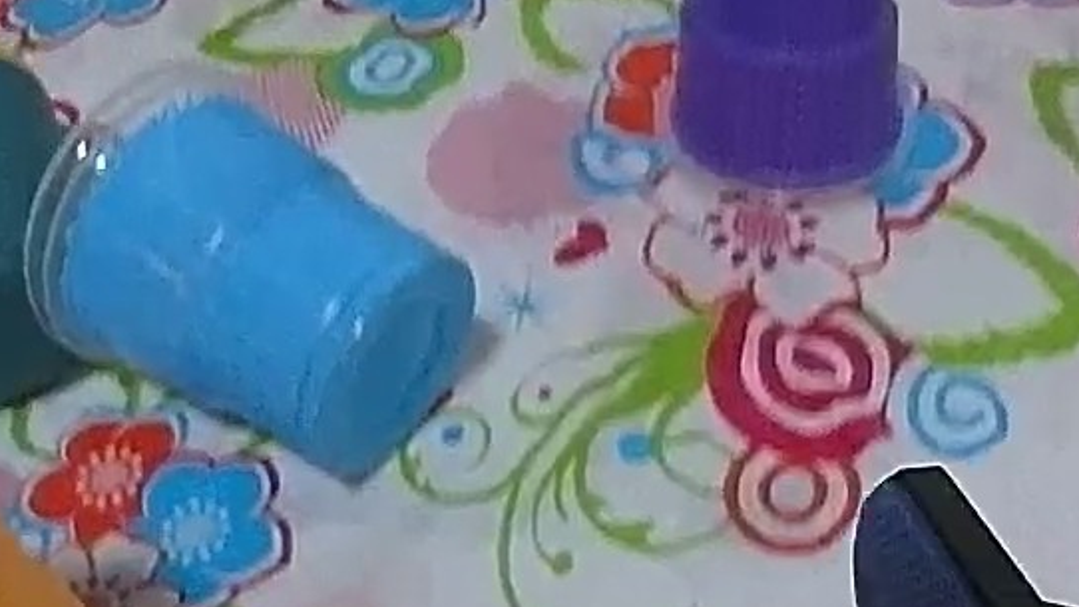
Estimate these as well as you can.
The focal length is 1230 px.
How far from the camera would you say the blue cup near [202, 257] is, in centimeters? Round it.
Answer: 25 cm
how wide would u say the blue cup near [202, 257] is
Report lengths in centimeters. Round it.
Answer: 6 cm
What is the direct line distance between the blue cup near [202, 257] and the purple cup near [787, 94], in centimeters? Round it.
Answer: 15 cm
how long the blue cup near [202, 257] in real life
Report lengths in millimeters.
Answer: 99 mm
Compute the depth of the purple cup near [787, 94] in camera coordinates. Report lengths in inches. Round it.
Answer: 12 in
